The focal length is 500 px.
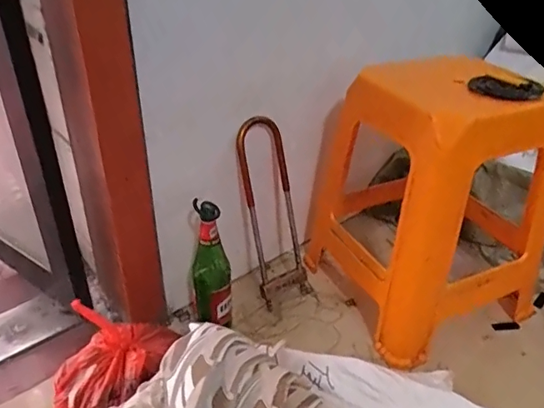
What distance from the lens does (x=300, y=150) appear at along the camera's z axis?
4.800ft

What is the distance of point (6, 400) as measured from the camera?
2.621 ft

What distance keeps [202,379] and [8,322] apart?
521 mm

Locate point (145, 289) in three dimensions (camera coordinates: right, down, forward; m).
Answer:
(-0.253, 0.171, 0.994)

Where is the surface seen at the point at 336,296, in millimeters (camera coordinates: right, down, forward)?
(136, 197, 1057)

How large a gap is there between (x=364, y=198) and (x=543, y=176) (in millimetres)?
467

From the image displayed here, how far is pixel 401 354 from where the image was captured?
90.6 cm

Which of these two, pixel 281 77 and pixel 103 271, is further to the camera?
pixel 281 77

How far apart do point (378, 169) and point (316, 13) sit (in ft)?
1.33

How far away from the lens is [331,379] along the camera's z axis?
2.412ft

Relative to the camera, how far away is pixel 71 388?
764mm

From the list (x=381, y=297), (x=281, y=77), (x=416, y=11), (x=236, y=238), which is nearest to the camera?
(x=381, y=297)

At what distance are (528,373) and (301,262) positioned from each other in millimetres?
491

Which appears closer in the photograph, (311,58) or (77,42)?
(77,42)

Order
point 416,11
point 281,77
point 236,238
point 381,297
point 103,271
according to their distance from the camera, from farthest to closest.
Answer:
point 416,11 > point 281,77 > point 236,238 > point 103,271 > point 381,297

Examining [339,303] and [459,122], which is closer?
[459,122]

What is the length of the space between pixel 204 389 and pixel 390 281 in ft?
1.40

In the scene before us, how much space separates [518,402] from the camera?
3.191 ft

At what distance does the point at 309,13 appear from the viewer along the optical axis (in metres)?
1.16

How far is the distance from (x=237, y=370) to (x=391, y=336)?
0.41 metres

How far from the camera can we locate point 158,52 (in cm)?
80.4

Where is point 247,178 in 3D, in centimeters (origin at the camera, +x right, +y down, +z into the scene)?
(-5.0, -5.2, 102.1)

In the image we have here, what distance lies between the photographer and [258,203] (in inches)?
42.04
